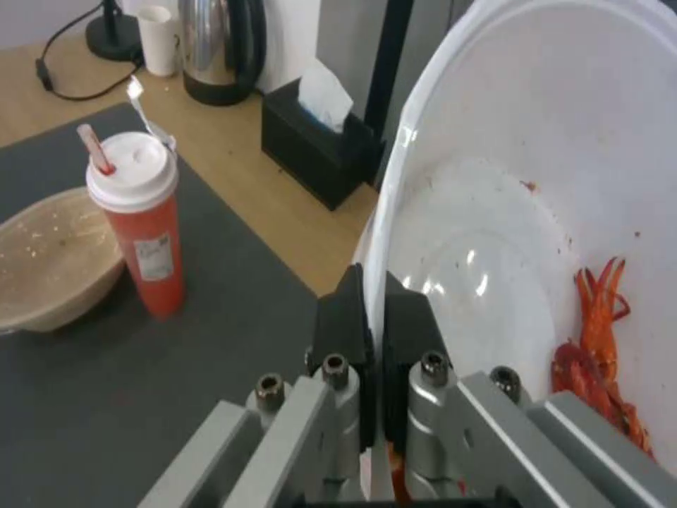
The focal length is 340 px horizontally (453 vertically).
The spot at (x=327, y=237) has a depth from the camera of 0.648 metres.
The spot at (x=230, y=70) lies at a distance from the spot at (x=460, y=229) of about 0.712 metres.
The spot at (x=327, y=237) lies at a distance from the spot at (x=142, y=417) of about 0.364 metres.
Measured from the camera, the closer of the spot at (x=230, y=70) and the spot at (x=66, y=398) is the spot at (x=66, y=398).
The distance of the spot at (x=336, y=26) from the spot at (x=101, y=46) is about 0.554 metres.
